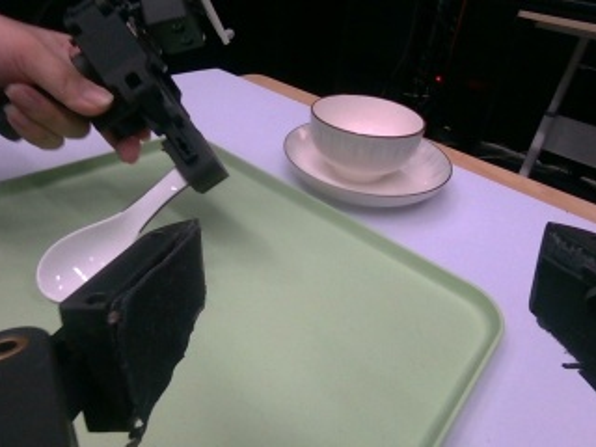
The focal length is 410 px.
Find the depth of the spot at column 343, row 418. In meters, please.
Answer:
Somewhere near 0.216 m.
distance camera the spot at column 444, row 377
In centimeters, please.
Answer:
Maybe 24.0 cm.
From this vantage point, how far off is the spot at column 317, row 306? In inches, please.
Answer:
The spot at column 317, row 306 sits about 11.1 in away.
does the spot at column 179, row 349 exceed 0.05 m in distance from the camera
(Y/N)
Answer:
Y
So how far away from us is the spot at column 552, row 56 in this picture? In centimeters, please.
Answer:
Looks like 160.5 cm.
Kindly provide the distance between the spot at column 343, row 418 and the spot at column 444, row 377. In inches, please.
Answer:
Close to 2.8 in.
